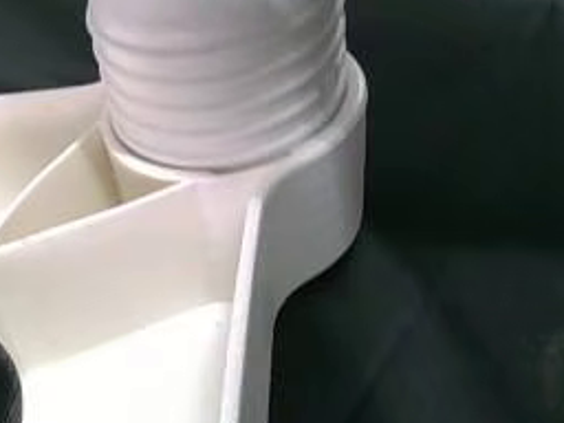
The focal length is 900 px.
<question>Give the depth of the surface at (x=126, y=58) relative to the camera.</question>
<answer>19.5 cm</answer>
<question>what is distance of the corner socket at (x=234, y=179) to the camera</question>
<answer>19.8 cm</answer>
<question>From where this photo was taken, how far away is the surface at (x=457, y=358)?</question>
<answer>21.3 cm</answer>
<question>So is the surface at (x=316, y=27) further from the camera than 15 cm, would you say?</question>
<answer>yes</answer>
